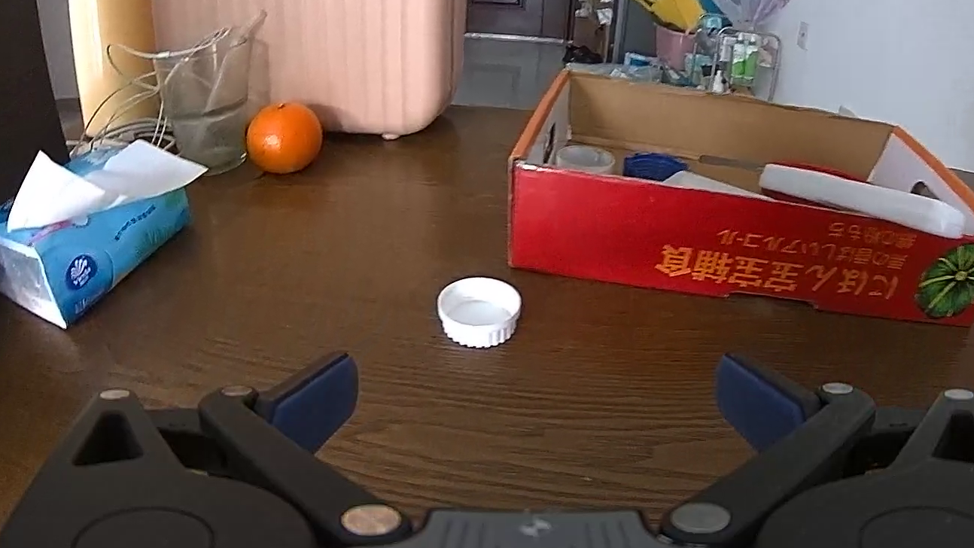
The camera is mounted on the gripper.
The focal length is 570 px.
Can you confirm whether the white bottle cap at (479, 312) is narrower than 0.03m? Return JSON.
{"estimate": false}

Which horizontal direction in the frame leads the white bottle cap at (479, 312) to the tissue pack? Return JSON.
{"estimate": "left"}

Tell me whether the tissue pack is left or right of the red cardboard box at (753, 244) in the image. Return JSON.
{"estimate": "left"}

